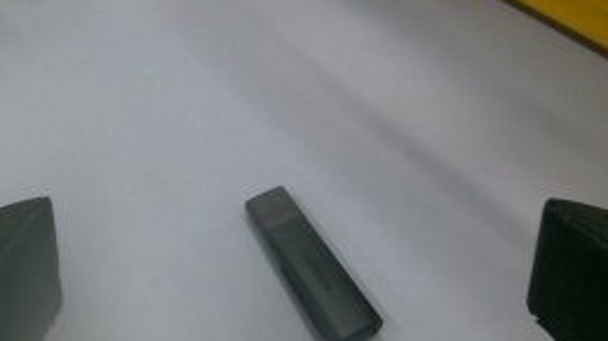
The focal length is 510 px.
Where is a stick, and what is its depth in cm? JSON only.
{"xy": [313, 269], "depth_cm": 16.3}
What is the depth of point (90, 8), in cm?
28.5
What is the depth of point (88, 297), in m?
0.173
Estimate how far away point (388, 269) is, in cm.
16.9
